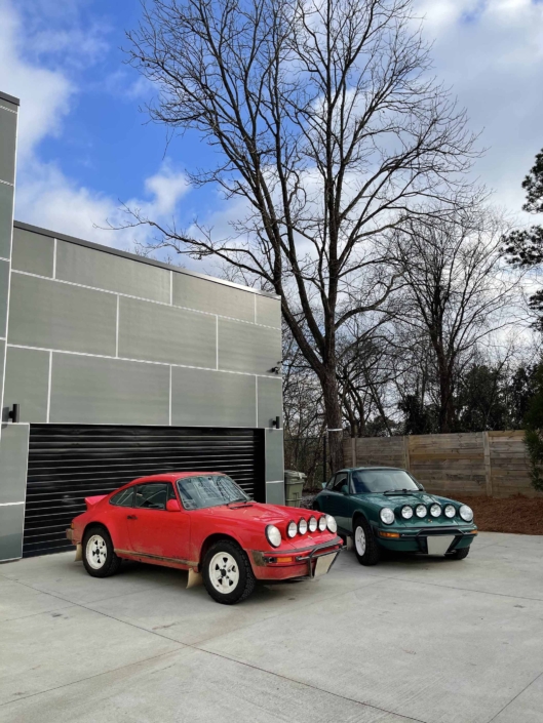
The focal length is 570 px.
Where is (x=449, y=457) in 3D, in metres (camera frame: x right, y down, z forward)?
(4.92, 2.67, 15.81)

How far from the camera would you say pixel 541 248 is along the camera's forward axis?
70.3 ft

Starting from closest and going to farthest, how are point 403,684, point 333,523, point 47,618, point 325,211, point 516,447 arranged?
point 403,684 → point 47,618 → point 333,523 → point 516,447 → point 325,211

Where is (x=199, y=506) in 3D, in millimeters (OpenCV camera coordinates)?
(-895, 1803, 7113)

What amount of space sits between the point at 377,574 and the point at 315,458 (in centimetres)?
1575

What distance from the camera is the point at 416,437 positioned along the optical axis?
16656 millimetres

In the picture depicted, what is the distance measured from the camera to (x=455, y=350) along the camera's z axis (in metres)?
24.9

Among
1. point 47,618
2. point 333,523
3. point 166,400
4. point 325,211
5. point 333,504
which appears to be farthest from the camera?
point 325,211

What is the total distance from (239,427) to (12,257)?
6.09 m

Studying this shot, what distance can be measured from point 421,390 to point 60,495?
22.2 m

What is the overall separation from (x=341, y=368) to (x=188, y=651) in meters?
22.1

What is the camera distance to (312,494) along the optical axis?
19484 millimetres

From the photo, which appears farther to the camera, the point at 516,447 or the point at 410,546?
the point at 516,447

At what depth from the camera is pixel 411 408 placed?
26344 millimetres

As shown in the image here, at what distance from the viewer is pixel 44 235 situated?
1005 centimetres

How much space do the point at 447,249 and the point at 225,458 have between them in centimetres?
1612

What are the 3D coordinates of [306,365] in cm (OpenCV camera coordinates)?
(138, 16, 2264)

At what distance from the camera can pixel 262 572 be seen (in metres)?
6.12

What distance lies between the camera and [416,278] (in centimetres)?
2477

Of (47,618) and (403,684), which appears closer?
(403,684)

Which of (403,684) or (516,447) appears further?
(516,447)

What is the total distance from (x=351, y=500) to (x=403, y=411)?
19.1 m

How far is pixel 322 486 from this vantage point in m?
10.7
